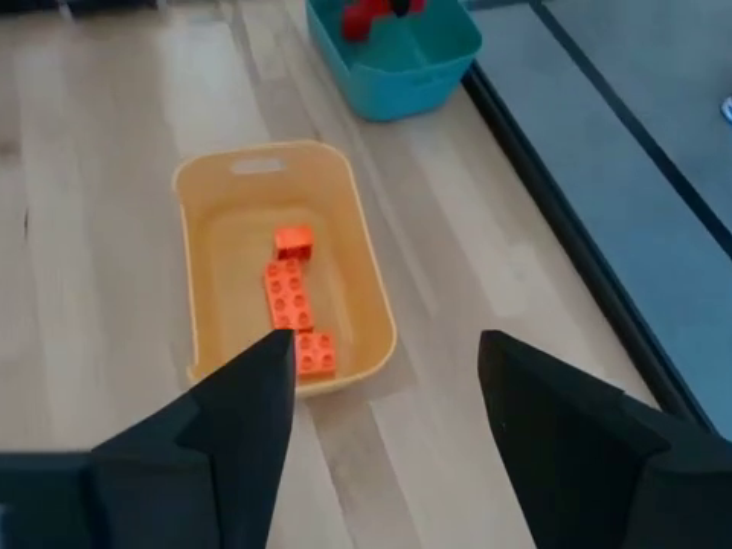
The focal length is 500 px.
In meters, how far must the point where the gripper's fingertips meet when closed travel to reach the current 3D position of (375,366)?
0.247

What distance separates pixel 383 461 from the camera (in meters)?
0.387

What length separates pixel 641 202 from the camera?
1.737 metres

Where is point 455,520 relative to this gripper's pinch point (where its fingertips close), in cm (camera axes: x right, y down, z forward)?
(6.3, 17.0, 26.7)

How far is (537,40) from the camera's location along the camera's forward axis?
2.037 meters

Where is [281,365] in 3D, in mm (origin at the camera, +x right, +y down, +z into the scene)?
(-16, 17, 90)

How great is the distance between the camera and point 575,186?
1713mm

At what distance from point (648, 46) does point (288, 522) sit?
247.6cm

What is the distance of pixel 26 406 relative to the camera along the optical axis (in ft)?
1.182

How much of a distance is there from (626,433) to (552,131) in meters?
1.939

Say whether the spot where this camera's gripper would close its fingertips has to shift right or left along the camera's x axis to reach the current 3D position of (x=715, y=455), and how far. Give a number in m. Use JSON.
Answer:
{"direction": "right", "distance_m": 0.036}

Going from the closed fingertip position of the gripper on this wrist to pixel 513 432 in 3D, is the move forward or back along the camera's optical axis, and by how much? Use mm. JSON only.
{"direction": "back", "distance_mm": 20}

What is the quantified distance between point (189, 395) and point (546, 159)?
1851 millimetres

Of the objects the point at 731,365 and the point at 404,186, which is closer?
the point at 404,186

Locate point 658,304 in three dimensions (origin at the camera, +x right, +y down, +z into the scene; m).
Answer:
(0.905, 0.092, 1.562)

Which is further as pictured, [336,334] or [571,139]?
[571,139]

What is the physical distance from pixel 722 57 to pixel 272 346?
2787 millimetres

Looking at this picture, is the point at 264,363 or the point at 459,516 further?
the point at 459,516

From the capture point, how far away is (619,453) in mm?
62

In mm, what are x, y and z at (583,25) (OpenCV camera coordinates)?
(931, -1071, 2134)

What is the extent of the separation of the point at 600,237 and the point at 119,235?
1.556 metres

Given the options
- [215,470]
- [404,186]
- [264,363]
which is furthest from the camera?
[404,186]

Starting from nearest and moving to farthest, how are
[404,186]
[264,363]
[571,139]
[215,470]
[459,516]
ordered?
[215,470] → [264,363] → [459,516] → [404,186] → [571,139]

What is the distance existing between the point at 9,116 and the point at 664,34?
8.396 ft

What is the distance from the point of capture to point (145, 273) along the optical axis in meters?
0.424

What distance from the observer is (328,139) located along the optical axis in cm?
52.7

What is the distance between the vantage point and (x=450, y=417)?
411mm
